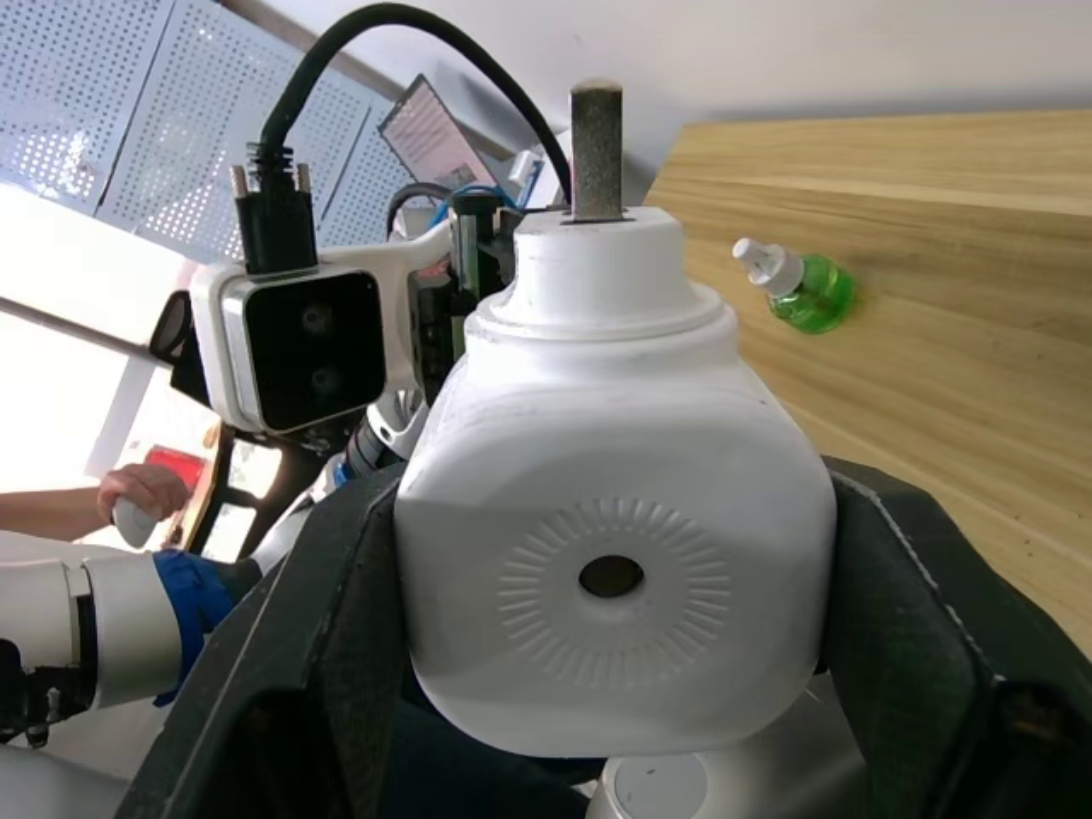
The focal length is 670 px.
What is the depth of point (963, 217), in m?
0.359
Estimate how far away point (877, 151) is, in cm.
43.0
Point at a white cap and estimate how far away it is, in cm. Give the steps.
Location: (773, 267)
Edge pixels: (736, 242), (798, 285)
Span in pixels = sqrt((798 - 736)^2 + (285 - 242)^2) = 75 px
True span: about 4.6 cm
Distance = focal length * true span / span in pixels = 670 * 4.6 / 75 = 41.1 cm
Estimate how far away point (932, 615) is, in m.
0.063
